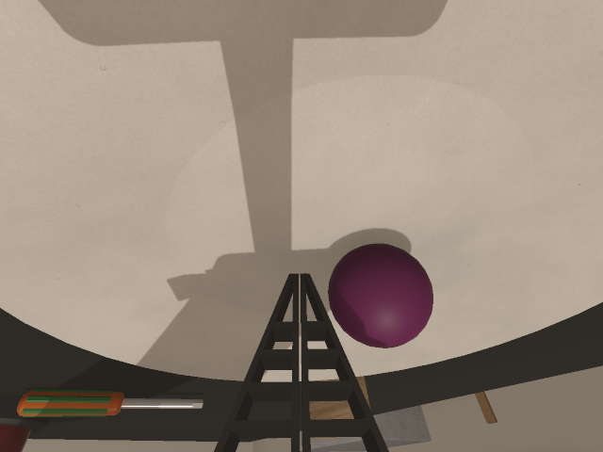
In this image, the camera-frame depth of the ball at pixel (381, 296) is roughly 0.10 m.
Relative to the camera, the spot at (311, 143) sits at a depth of 0.08 m.
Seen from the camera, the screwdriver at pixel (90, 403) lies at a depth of 0.25 m.
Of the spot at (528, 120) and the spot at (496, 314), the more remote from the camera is the spot at (496, 314).
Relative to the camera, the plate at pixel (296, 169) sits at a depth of 0.09 m.
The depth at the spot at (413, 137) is 0.09 m.
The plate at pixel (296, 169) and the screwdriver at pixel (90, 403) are 0.30 m apart.
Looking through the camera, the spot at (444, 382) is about 0.35 m away.
